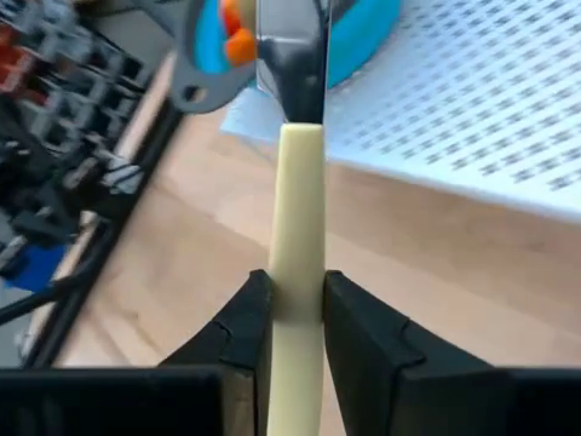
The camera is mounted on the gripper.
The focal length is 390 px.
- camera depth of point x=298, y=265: 10.2 cm
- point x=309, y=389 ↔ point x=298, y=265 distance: 3.9 cm
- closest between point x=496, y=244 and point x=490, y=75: point x=490, y=75
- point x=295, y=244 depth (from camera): 10.1 cm
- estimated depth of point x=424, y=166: 24.4 cm
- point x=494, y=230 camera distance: 34.2 cm
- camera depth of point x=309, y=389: 11.3 cm
